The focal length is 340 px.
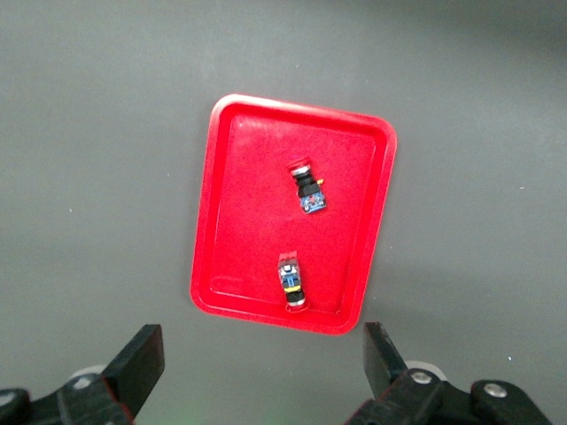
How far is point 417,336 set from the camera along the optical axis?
0.560 metres

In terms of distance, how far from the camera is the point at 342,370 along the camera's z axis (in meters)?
0.577

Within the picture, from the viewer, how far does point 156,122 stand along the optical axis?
513 millimetres

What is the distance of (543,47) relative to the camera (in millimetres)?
474

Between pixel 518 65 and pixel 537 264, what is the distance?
11.74 inches

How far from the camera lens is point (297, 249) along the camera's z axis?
1.774 ft

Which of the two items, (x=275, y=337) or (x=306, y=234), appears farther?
(x=275, y=337)

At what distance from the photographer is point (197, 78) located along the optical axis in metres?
0.499

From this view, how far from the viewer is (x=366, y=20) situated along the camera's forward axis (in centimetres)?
47.7

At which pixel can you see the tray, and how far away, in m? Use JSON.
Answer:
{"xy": [222, 222], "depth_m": 0.538}

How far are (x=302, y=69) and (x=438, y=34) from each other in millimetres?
195

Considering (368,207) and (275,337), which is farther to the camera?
(275,337)

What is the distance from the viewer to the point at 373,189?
502 millimetres

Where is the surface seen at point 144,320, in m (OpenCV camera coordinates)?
(-0.238, 0.174, 0.574)

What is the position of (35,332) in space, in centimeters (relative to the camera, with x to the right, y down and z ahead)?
(-43.1, 20.0, 58.6)

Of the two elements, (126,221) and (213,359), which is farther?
(213,359)

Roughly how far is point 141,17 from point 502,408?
583 mm

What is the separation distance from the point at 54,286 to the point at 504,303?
737 mm
